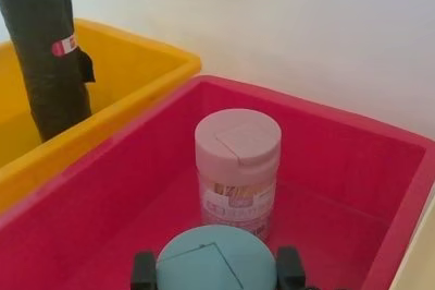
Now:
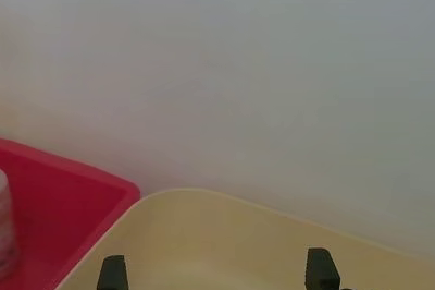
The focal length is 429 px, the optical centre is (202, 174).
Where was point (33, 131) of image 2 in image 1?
[256, 81]
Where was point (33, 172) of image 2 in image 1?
[286, 123]
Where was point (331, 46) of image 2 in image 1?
out of view
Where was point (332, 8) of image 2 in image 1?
out of view
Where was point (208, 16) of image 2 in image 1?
out of view
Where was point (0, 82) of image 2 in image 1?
[224, 24]
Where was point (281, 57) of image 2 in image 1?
out of view
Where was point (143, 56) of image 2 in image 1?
out of view
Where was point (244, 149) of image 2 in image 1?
out of view
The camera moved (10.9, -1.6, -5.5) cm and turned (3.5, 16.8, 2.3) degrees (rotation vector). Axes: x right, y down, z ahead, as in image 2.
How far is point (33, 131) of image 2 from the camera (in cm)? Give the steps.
Same point in image 1: (256, 81)
Lens distortion: small
With the camera's turn undone = (256, 81) rotated by (-3.5, -16.8, -2.3) degrees = (126, 108)
Parallax in x = 126 − 33 = 93 px
Pixels from centre = 126 − 202 = -76 px
Depth = (focal length × move right − pixels from centre × move ahead) / parallax = (429 × 10.9 − (-76) × (-5.5)) / 93 = (4676.1 − 418) / 93 = 4258.1 / 93 = 45.8 cm
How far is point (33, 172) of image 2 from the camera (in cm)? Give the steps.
Same point in image 1: (286, 123)
Lens distortion: small
With the camera's turn undone = (286, 123) rotated by (-3.5, -16.8, -2.3) degrees = (157, 149)
Parallax in x = 157 − 33 = 124 px
Pixels from centre = 157 − 202 = -45 px
Depth = (focal length × move right − pixels from centre × move ahead) / parallax = (429 × 10.9 − (-45) × (-5.5)) / 124 = (4676.1 − 247.5) / 124 = 4428.6 / 124 = 35.7 cm
